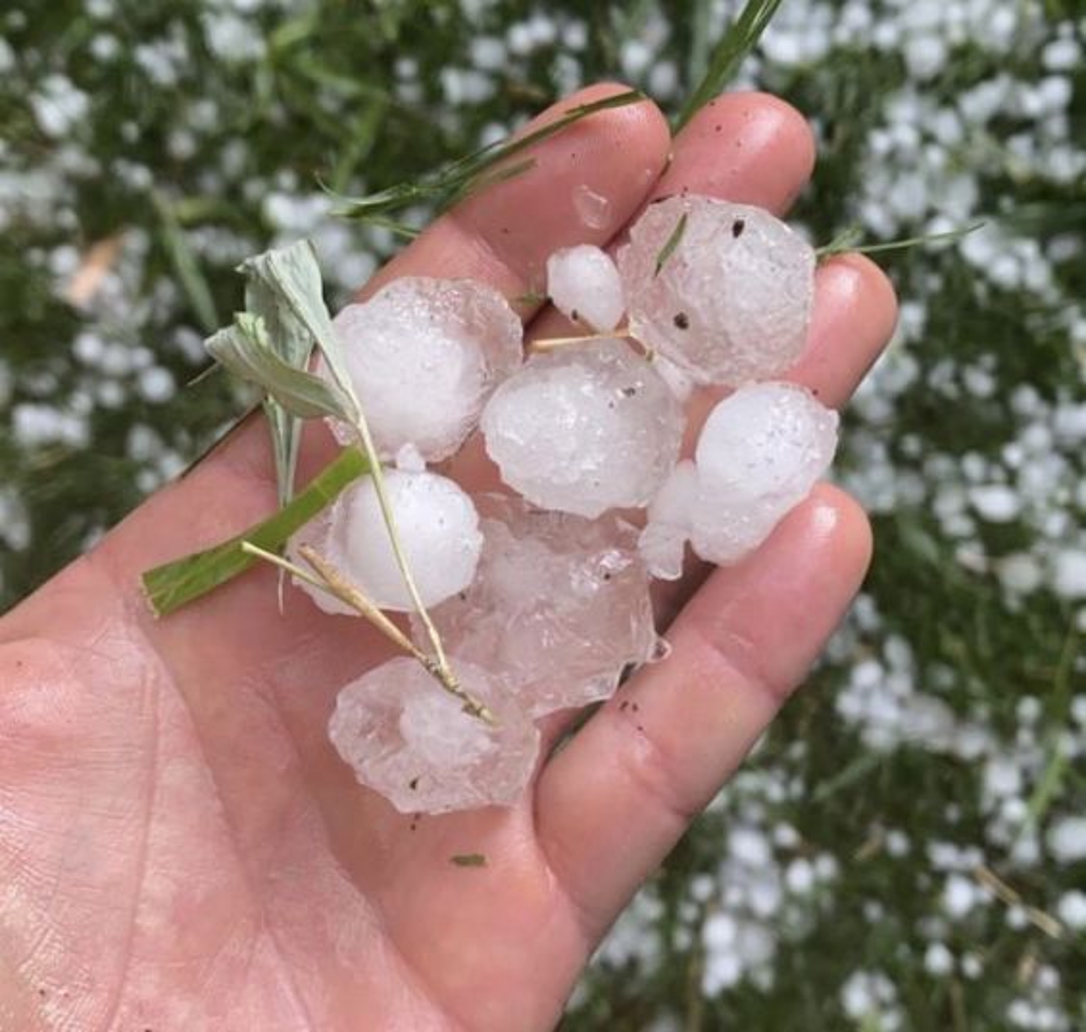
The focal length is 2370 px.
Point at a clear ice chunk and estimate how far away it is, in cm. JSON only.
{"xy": [552, 606], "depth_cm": 31.3}
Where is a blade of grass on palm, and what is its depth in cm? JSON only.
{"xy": [262, 535], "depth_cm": 31.0}
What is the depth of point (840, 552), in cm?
31.3
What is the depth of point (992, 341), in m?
0.390
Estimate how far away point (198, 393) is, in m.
0.393
